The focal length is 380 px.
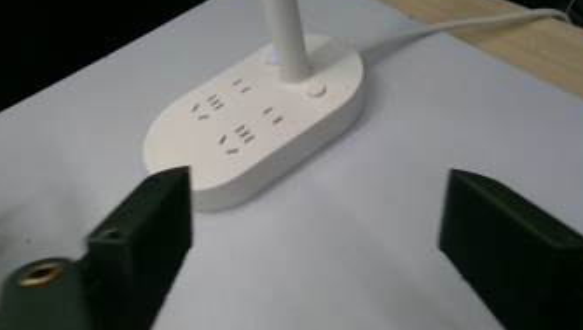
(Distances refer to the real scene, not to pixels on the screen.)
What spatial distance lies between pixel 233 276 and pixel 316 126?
0.114 m

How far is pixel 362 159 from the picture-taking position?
0.272 m

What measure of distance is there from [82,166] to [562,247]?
342mm

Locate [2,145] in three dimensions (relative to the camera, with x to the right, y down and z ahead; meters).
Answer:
(-0.282, -0.019, 0.358)

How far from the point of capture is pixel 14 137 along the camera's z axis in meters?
0.362

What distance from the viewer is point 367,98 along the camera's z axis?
0.307 meters

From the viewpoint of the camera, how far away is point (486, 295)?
8.5 centimetres

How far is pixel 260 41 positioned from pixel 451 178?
0.319 metres

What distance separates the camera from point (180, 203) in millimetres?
90

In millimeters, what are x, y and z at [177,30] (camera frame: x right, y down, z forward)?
(-129, -152, 421)

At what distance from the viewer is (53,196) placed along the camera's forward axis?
30.7 centimetres

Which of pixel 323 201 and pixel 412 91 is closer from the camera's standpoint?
pixel 323 201

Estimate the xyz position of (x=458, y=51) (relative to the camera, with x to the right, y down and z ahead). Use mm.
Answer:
(139, -95, 320)

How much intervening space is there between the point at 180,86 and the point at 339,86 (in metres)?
0.164

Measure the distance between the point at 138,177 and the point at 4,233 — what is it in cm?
11.6

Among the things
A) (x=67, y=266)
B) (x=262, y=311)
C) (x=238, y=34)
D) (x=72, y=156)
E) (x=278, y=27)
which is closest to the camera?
(x=67, y=266)

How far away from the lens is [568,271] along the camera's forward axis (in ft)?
0.219

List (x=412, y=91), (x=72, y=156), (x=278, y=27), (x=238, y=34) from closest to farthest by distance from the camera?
(x=278, y=27), (x=412, y=91), (x=72, y=156), (x=238, y=34)

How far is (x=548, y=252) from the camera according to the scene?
0.067 m

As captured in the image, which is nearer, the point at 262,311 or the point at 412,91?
the point at 262,311

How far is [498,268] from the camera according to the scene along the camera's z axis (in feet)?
0.265

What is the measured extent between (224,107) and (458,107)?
6.87 inches

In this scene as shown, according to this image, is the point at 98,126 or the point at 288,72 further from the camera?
the point at 98,126
